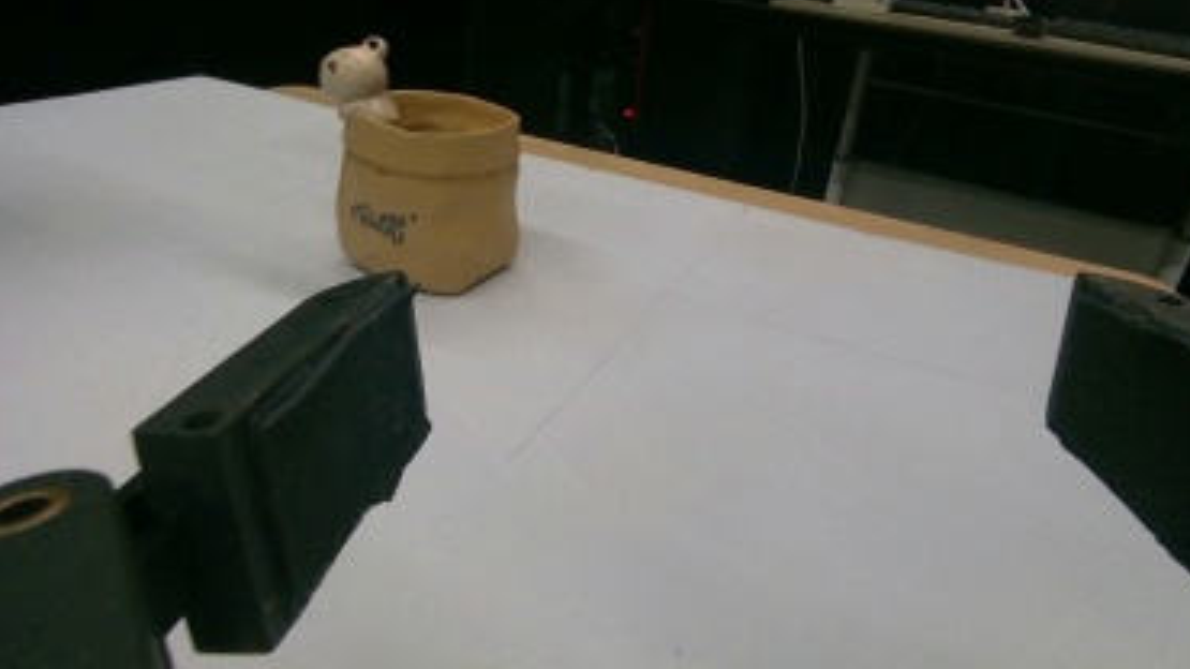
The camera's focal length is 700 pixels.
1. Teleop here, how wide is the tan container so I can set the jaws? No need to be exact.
77 millimeters
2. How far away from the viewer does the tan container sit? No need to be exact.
293 millimeters
